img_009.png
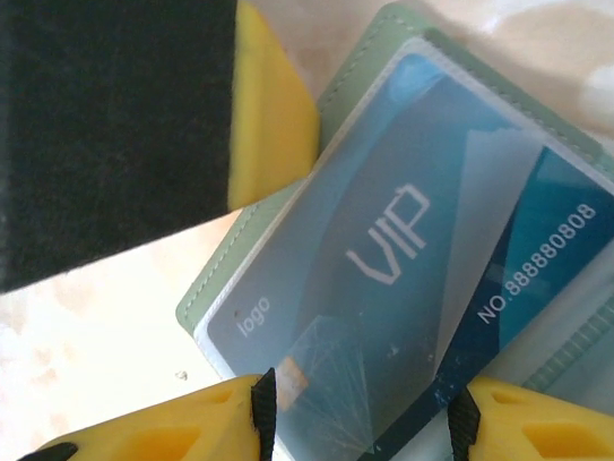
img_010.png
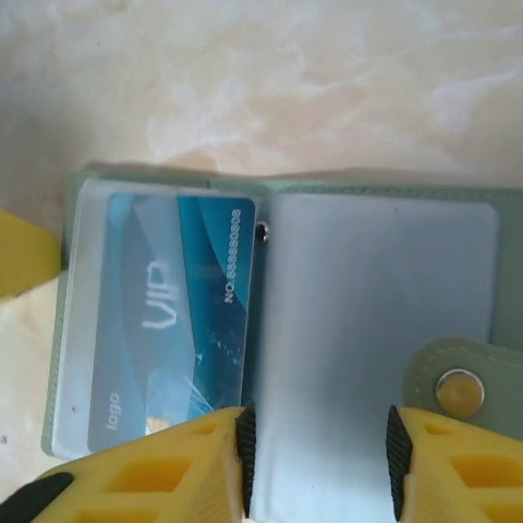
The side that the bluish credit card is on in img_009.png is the right.
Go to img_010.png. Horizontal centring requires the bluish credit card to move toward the right.
